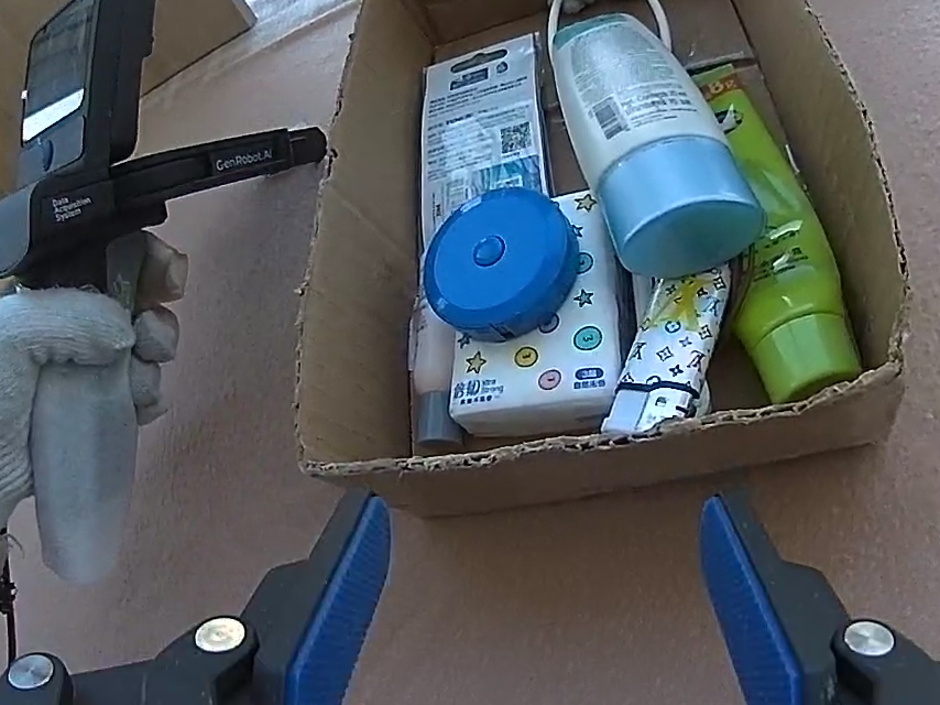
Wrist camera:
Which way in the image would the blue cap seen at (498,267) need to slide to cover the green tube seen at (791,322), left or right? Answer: right
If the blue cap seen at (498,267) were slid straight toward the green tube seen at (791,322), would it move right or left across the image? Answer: right
